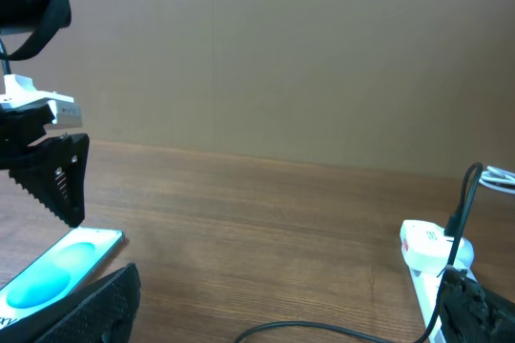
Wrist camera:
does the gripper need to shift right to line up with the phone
nope
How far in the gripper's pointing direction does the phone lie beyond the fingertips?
roughly 18.3 cm
